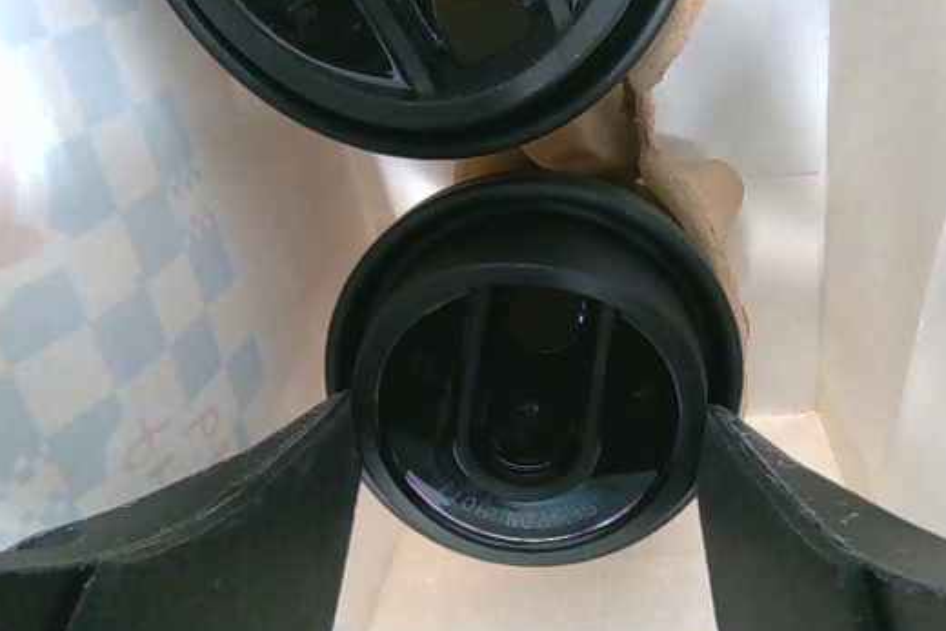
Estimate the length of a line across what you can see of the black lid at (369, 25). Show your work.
Real size ≈ 8.5 cm
Endpoints: (188, 25), (661, 25)
Apparent size = 661 - 188 = 473 px
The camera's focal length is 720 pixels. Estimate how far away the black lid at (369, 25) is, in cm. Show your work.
Depth = focal length × real size / apparent size = 720 × 8.5 / 473 = 12.9 cm
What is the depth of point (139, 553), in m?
0.072
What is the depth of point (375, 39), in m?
0.124
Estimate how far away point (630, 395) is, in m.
0.148
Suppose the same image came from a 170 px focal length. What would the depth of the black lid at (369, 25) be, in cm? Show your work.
Depth = focal length × real size / apparent size = 170 × 8.5 / 473 = 3.1 cm
